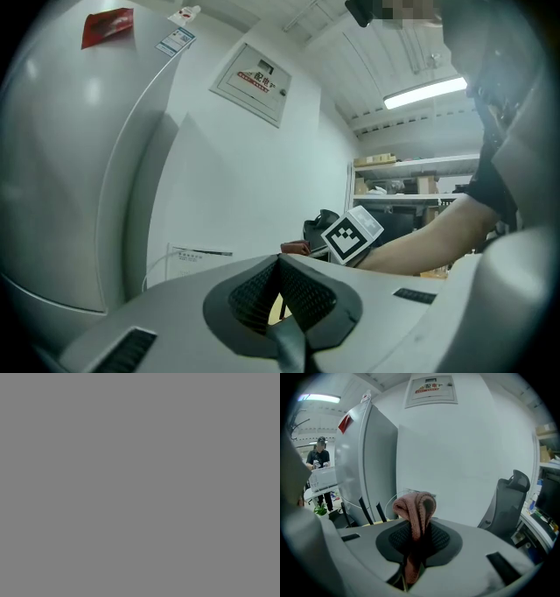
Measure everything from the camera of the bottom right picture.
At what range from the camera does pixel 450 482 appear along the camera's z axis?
18.59 inches

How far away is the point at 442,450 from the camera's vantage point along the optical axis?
0.434 m

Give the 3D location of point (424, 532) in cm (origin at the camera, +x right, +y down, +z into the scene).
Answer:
(0.5, 7.1, 8.2)

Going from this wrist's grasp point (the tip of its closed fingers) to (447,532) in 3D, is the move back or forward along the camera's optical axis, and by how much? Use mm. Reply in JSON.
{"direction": "back", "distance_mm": 50}

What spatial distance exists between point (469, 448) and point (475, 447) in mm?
43

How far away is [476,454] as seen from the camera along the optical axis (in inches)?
14.12

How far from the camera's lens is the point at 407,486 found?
1.970 feet

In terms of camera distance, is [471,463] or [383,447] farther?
[383,447]

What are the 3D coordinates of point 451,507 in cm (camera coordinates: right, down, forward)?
(26.3, 20.7, 51.5)

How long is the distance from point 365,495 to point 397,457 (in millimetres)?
410

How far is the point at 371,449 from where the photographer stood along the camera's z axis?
0.395 m

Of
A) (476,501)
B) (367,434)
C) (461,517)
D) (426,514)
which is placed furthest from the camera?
(461,517)

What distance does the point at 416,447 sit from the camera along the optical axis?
1.599ft

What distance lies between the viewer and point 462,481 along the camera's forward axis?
0.441 meters

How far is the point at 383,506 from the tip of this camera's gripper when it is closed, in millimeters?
714

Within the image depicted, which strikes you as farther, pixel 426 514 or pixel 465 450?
pixel 465 450

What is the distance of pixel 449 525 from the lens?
69mm

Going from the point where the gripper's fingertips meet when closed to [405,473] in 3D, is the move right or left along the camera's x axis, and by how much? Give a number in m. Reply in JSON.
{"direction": "left", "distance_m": 0.125}

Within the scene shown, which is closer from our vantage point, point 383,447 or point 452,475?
point 452,475

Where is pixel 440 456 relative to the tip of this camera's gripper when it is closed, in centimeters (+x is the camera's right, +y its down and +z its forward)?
(15.4, -25.4, 34.1)

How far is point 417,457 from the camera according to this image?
506 millimetres

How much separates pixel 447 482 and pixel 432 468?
0.152 meters

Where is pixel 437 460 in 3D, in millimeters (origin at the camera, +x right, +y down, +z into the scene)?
(127, -168, 463)

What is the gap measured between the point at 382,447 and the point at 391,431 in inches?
9.90

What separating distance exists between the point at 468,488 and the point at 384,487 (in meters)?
0.788

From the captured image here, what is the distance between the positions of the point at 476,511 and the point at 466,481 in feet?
0.953

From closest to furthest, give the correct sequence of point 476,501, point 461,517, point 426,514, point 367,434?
point 426,514 < point 367,434 < point 476,501 < point 461,517
